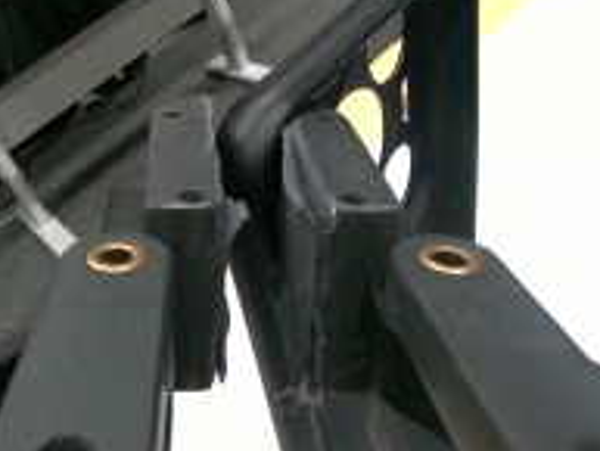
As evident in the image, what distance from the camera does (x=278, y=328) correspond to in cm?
11.1

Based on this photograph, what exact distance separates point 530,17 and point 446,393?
1.937 feet

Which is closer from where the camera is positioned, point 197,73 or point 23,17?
point 23,17

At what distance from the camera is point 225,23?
1.918m

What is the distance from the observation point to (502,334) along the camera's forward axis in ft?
0.229

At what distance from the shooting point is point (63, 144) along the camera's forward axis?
2120 millimetres

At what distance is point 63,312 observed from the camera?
2.61 inches

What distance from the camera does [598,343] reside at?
0.363 meters

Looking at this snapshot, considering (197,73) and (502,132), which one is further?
(197,73)

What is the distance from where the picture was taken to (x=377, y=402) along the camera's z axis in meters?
0.087

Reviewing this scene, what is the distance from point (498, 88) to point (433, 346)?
0.499 m

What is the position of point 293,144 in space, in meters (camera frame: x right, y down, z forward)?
(-0.001, -0.012, 0.102)

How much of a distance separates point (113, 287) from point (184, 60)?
2331 mm

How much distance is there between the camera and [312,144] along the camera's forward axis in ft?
0.320

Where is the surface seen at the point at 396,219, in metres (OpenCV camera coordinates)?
(0.011, -0.001, 0.085)

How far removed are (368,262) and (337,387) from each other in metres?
0.019

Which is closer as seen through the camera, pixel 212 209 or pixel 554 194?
pixel 212 209

